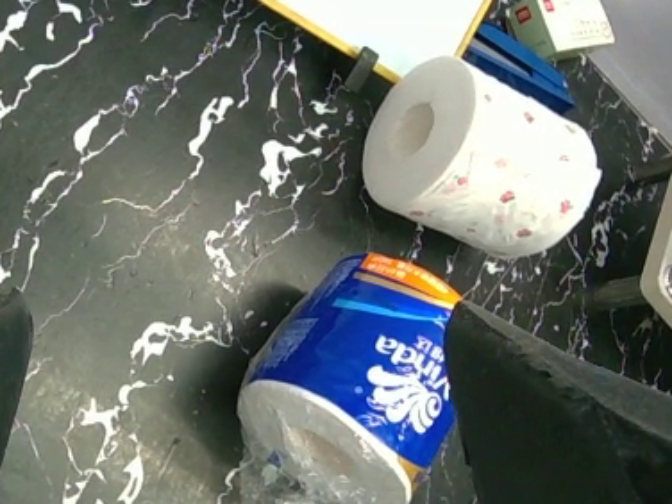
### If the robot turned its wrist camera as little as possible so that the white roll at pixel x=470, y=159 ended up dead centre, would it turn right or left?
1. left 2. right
2.

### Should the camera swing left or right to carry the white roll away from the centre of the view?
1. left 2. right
1.

